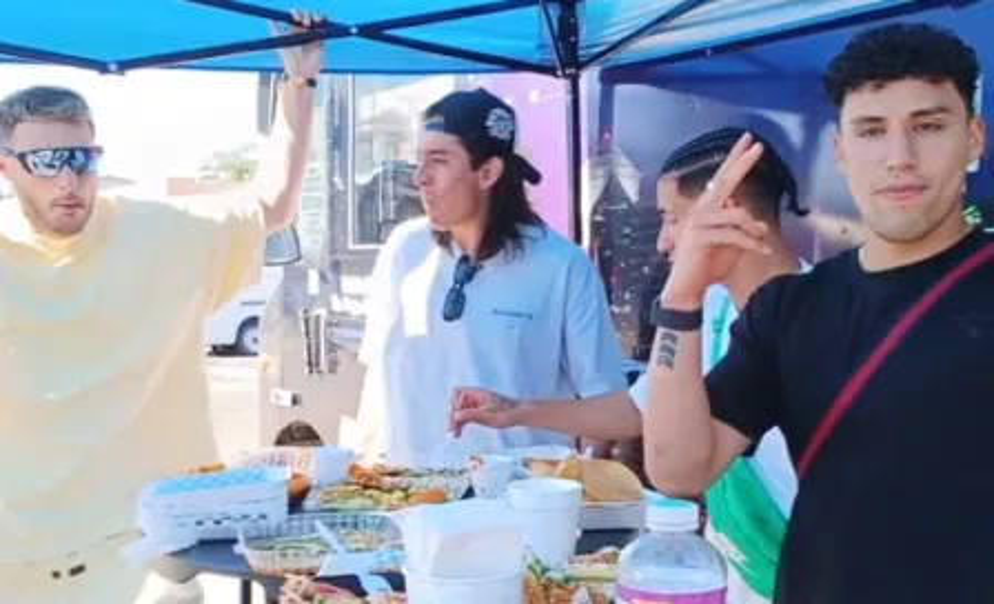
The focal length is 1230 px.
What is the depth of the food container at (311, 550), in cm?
228.7
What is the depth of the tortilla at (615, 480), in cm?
244.3
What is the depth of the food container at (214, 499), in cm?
237.3
